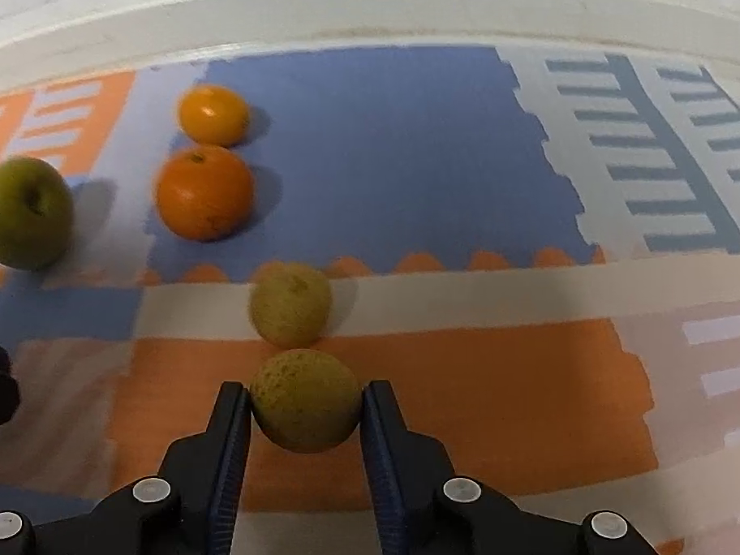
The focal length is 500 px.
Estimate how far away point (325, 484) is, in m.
0.137
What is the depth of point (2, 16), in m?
0.310
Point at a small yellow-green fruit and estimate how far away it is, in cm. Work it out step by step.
Pixel: (290, 302)
Edge pixels: (249, 305), (331, 305)
Size in pixels = 331 − 249 = 82 px
True size ≈ 2.6 cm
Distance = focal length × true size / size in pixels = 500 × 2.6 / 82 = 15.9 cm
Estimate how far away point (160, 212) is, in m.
0.200
